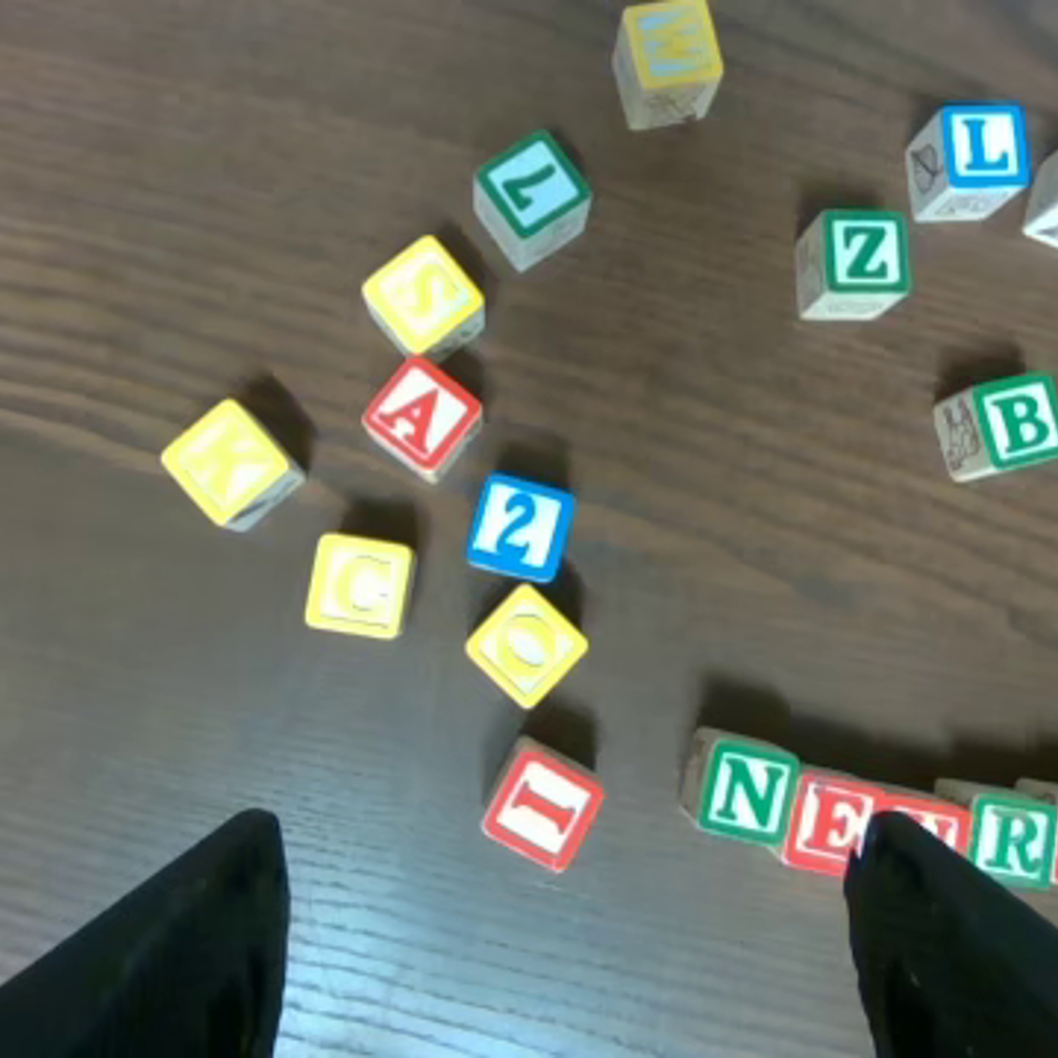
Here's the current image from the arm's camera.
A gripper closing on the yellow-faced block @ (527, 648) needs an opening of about 1.2 inches.
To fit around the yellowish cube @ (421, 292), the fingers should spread 1.3 inches.
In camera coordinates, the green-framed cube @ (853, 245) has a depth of 12.9 inches.
